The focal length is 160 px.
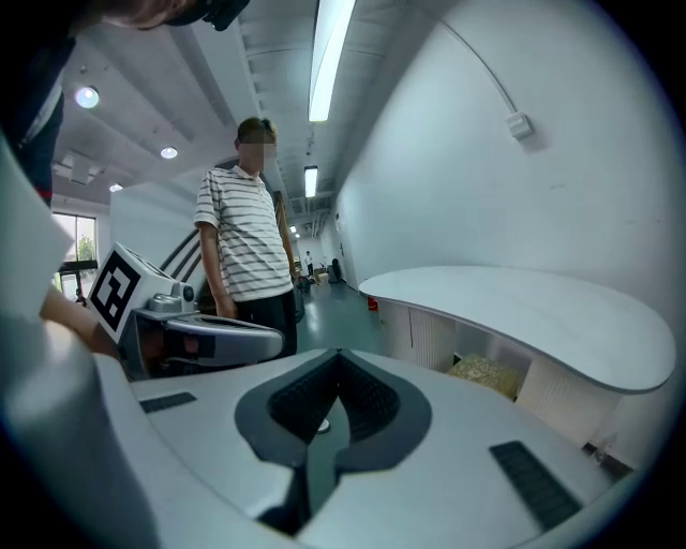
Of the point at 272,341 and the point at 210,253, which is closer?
the point at 272,341

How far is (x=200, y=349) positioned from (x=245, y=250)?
569 millimetres

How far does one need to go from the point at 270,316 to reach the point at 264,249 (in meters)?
0.275

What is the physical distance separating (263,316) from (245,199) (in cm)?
49.1

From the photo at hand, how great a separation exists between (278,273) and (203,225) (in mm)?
358

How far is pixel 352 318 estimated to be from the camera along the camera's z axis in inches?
89.93

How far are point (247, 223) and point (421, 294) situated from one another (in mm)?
717

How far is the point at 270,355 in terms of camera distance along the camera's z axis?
0.129 metres

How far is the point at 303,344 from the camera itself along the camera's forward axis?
1717mm

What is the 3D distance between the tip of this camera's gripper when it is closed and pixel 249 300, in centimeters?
58.0

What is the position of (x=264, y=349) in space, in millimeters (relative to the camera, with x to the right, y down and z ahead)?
(-68, 66, 127)

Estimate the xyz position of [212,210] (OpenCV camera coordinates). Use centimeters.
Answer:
(-50.3, -24.2, 51.0)

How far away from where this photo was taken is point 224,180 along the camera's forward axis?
53.5cm

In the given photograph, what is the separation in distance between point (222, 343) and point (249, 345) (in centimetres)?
2.2

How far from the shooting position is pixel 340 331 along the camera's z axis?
1949 mm

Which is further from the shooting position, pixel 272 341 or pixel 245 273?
pixel 245 273

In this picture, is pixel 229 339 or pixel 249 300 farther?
pixel 249 300

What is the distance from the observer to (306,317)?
251.0 centimetres

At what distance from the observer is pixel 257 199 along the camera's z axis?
0.644 m

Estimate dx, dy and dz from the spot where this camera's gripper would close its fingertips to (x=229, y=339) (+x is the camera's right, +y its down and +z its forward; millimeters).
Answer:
(-83, 0, 3)

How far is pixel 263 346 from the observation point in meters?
0.126

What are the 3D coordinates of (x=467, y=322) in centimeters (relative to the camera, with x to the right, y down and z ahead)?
(28.1, 11.0, 30.5)

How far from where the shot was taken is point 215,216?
0.527 m
